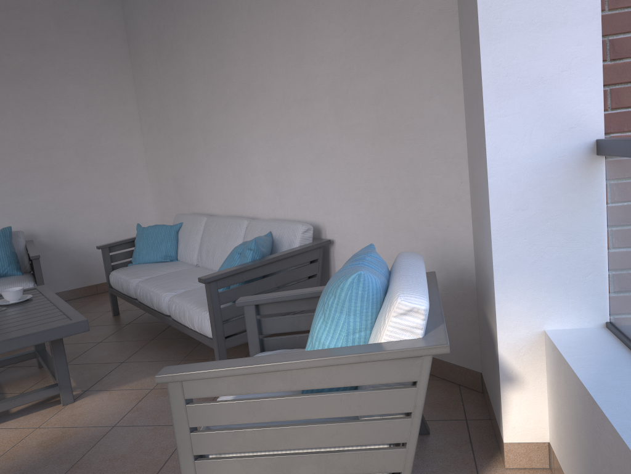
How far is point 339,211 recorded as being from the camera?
3.12 metres

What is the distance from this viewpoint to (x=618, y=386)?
1.37 meters

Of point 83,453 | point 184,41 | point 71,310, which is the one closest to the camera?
point 83,453

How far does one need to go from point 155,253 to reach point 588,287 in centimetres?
343

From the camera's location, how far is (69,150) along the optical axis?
5236 mm

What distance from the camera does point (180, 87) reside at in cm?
463

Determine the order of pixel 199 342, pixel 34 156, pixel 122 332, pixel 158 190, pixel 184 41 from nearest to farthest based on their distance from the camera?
pixel 199 342, pixel 122 332, pixel 184 41, pixel 34 156, pixel 158 190

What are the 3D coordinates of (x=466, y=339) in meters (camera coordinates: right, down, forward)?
(0.69, 0.47, 2.51)

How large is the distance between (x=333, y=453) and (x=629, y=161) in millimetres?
1132

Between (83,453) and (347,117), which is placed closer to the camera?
(83,453)

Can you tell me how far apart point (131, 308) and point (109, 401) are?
1.98 meters

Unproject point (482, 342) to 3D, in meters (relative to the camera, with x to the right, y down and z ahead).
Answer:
(0.71, 0.45, 2.34)

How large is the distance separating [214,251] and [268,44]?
1456 mm

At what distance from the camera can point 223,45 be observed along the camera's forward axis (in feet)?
12.7

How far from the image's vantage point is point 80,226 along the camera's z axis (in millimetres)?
5338

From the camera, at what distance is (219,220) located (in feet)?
13.1

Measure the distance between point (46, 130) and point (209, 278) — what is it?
3.32 meters

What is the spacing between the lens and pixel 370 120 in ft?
9.08

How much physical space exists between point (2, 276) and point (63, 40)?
2.27 meters

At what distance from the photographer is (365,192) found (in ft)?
9.51

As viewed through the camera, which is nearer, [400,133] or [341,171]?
[400,133]

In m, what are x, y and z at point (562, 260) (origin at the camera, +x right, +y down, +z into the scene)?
(0.79, 0.07, 1.76)

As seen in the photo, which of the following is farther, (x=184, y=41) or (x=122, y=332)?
(x=184, y=41)
